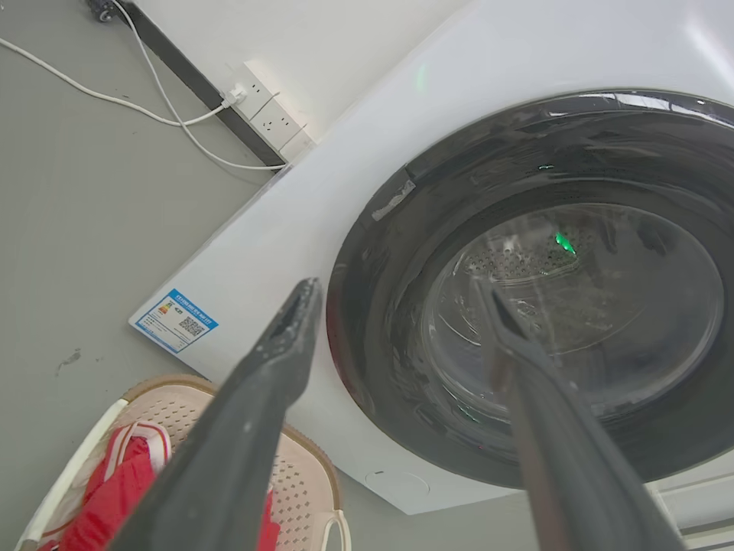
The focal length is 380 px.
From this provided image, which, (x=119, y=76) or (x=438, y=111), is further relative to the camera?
(x=119, y=76)

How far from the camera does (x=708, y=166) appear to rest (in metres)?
0.248

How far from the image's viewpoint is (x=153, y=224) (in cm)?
70.4

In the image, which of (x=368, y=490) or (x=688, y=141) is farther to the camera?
(x=368, y=490)

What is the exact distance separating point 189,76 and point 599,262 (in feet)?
3.403

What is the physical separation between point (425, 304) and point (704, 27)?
32.4cm

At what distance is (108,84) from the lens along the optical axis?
0.790 meters

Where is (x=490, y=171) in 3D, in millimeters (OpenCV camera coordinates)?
(97, -82, 288)

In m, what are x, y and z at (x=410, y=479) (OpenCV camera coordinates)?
(0.075, 0.353, 0.653)

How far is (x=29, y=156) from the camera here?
0.604m

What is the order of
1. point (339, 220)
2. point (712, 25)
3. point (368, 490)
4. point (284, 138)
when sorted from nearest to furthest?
1. point (712, 25)
2. point (339, 220)
3. point (368, 490)
4. point (284, 138)

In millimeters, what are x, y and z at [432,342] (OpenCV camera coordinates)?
(78, 80, 448)

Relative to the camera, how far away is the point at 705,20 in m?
0.220

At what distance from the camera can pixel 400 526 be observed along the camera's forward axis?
741mm

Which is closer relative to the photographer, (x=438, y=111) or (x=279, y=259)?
(x=438, y=111)

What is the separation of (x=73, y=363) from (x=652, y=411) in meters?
0.716

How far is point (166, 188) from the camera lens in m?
0.767

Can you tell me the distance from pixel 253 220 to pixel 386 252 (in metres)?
0.147

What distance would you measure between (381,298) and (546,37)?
261mm

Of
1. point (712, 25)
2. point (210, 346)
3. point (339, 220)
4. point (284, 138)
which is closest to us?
point (712, 25)

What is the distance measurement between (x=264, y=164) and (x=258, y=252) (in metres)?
0.706

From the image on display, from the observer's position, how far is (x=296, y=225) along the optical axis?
1.271 ft

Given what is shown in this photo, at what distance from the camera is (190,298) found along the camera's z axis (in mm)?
487
